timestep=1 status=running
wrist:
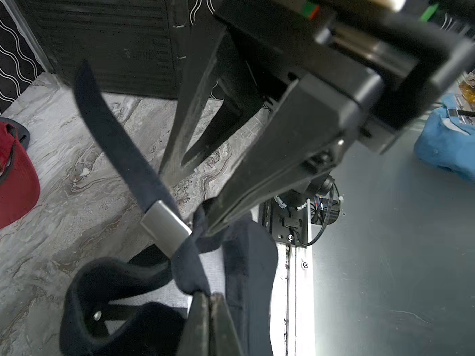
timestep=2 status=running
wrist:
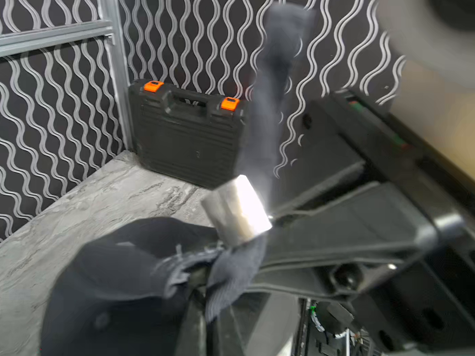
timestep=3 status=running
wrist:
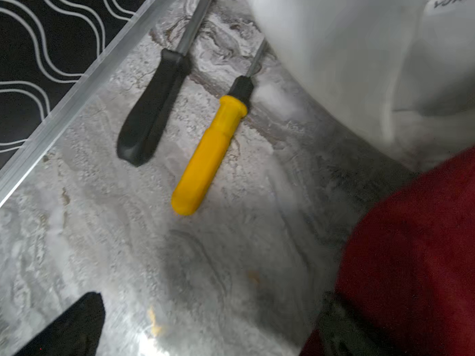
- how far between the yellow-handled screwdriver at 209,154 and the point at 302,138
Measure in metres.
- 0.061 metres.
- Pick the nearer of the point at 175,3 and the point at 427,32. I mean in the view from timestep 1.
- The point at 427,32.
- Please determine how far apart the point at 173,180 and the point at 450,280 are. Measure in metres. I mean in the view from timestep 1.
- 0.557 metres.
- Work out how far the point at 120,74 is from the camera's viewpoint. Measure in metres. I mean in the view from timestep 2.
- 0.719 metres.
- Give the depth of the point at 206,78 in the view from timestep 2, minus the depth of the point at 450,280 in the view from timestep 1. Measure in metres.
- 0.174 metres.
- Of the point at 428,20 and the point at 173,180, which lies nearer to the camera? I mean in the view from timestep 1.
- The point at 428,20.
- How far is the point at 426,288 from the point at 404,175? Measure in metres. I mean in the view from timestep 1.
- 0.236 metres.
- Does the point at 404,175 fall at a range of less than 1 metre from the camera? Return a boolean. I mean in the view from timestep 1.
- True
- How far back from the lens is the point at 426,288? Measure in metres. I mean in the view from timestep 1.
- 0.447 metres.
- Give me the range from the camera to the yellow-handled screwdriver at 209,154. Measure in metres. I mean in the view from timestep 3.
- 0.138 metres.
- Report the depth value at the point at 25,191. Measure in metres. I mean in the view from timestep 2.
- 0.549 metres.
